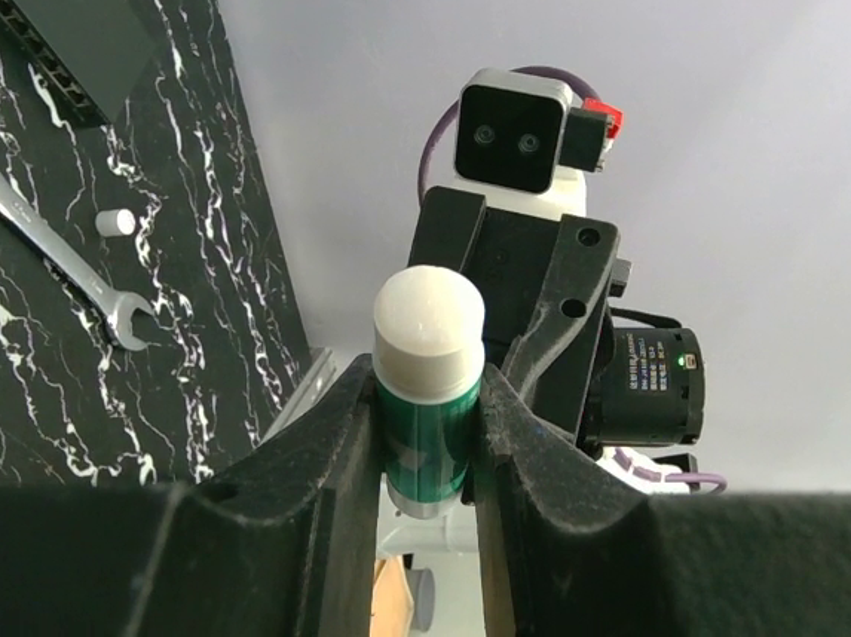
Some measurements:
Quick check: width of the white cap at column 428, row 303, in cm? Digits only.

1.6

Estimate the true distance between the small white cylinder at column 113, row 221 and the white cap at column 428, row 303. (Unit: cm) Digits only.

47.2

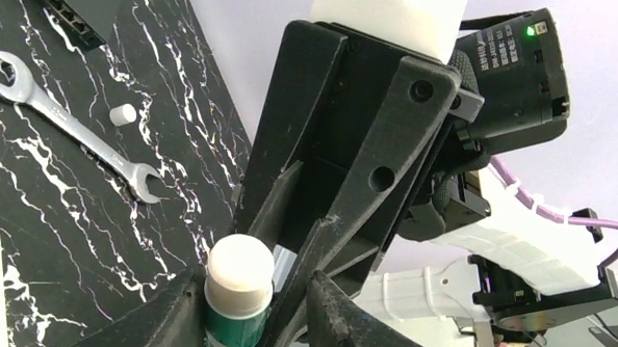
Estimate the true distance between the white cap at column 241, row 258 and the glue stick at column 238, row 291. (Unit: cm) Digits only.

0.9

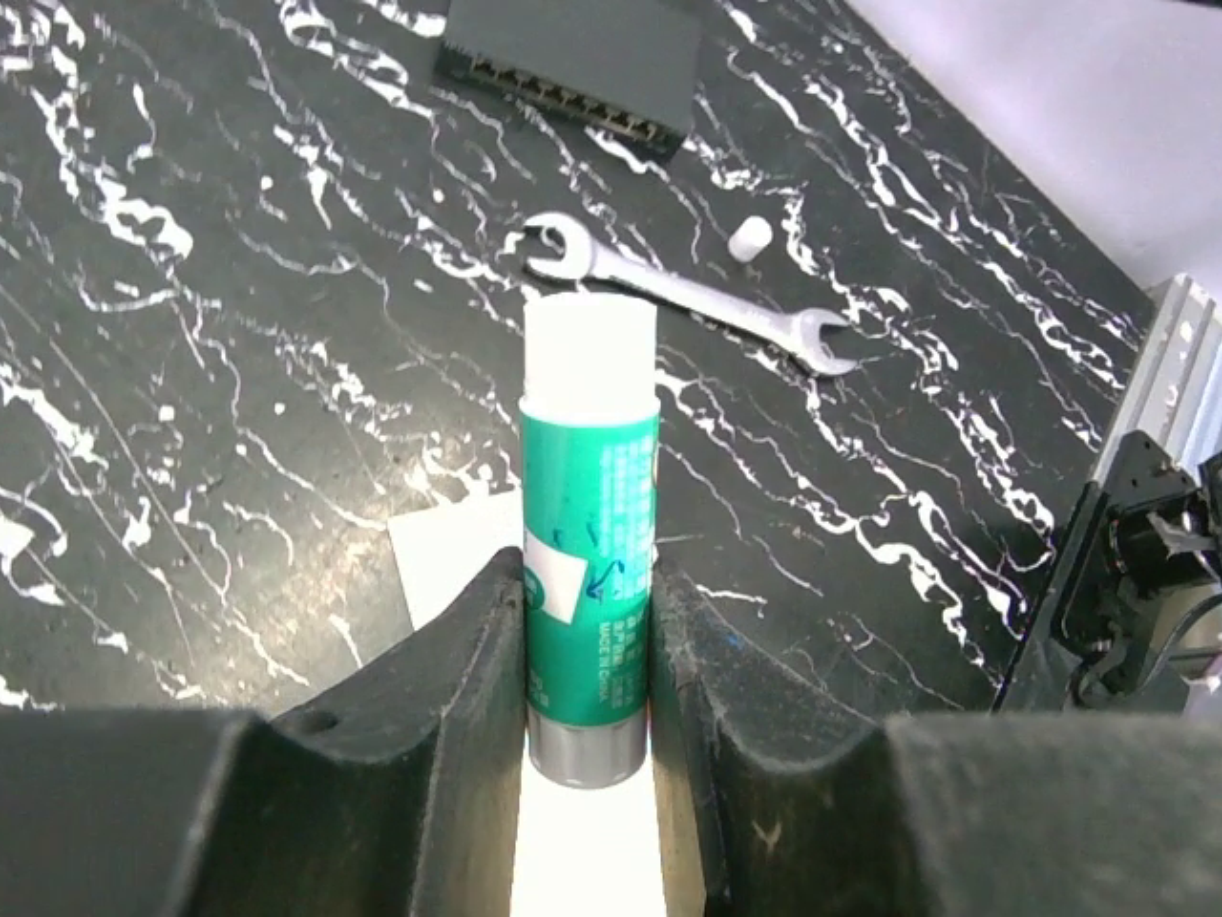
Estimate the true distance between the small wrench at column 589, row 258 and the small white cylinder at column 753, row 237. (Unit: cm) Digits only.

11.4

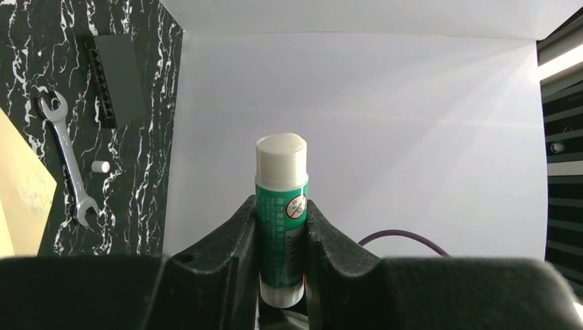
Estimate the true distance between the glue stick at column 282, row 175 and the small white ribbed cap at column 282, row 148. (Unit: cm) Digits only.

0.9

